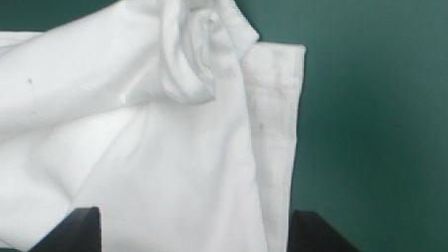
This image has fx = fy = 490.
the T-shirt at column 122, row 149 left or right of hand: left
